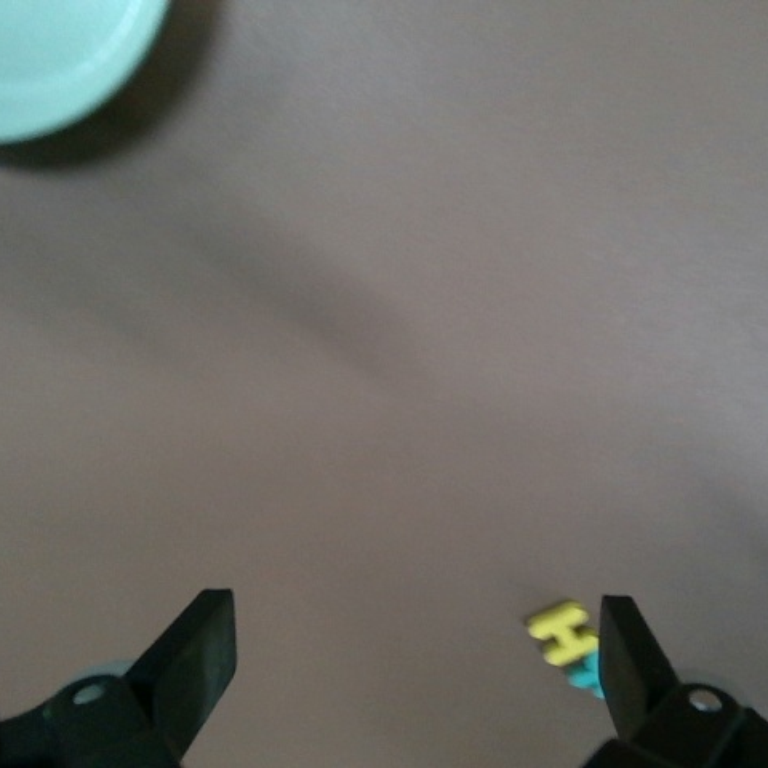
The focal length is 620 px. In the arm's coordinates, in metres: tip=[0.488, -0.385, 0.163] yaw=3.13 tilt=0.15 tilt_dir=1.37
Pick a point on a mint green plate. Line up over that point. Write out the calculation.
Mint green plate: at (28, 64)
Spot straight below the gripper: (447, 433)
Error right in the image ≈ -0.188 m
Error up in the image ≈ 0.182 m
Image right, in the arm's axes = (cos(yaw), sin(yaw)) = (cos(3.13), sin(3.13)) = (-1.000, 0.012)
Image up, in the arm's axes = (-sin(yaw), cos(yaw)) = (-0.012, -1.000)
Move = error right × image right + error up × image up = -0.188 × (-1.000, 0.012) + 0.182 × (-0.012, -1.000) = (0.186, -0.184) m
New position = tip + move = (0.488, -0.385) + (0.186, -0.184) = (0.674, -0.569) m
Length of the move = √(0.186² + (-0.184)²) = 0.262 m
Lined up before the move (within 0.02 m)? 0.262 ≥ 0.02, so no
